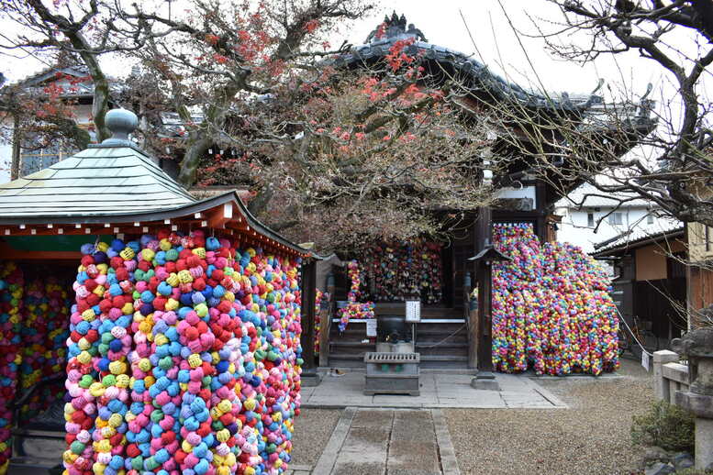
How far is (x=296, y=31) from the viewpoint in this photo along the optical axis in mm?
8469

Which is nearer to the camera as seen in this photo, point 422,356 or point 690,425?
point 690,425

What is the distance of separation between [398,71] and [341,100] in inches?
109

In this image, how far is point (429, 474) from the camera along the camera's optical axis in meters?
5.83

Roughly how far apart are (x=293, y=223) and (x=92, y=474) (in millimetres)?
4804

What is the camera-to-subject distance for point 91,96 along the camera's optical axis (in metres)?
13.2

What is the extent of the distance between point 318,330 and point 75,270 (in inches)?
282

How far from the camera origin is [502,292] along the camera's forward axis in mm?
11961

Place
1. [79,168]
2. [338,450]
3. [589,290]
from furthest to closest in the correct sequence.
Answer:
[589,290]
[338,450]
[79,168]

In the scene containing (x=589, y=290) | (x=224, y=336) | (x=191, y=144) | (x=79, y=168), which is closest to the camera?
(x=224, y=336)

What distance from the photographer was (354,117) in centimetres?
848

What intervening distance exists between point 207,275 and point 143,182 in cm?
130

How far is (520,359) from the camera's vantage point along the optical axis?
12.0m

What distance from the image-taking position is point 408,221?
11297 mm

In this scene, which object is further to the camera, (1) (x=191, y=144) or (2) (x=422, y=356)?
(2) (x=422, y=356)

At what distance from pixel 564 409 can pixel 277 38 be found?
7.93 m

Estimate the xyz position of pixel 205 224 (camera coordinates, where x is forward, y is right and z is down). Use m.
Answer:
(3.85, -1.12, -0.10)

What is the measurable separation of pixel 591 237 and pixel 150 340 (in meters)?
36.2

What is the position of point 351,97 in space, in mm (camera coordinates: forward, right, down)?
(8656, -76, -2322)

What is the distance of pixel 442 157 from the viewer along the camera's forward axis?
1066 cm

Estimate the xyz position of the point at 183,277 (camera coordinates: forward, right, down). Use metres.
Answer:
(3.85, -1.28, 0.29)

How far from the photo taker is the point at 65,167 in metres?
4.99

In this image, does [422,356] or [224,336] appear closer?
[224,336]
